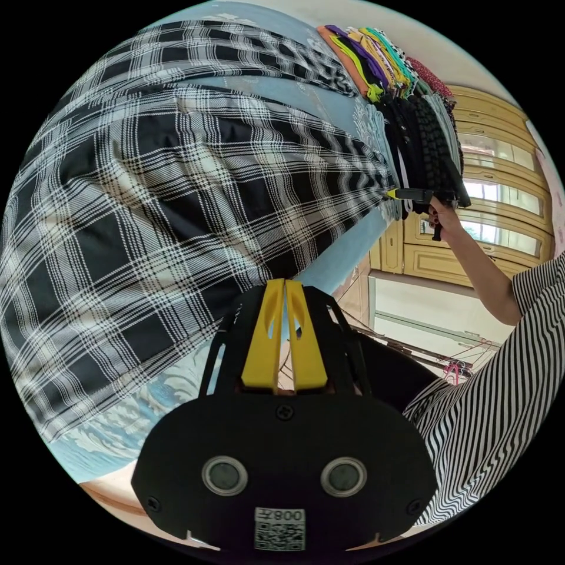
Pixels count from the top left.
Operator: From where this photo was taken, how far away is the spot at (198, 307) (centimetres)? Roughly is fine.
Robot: 11 cm.
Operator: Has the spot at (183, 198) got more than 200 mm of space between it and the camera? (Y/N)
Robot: N
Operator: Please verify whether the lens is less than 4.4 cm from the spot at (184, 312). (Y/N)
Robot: N
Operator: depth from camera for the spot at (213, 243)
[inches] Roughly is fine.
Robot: I'd estimate 4 in.
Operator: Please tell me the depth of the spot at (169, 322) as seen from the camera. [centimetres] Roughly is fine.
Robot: The camera is 10 cm from the spot at (169, 322).
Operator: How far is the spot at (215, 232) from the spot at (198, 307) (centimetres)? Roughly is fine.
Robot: About 6 cm.
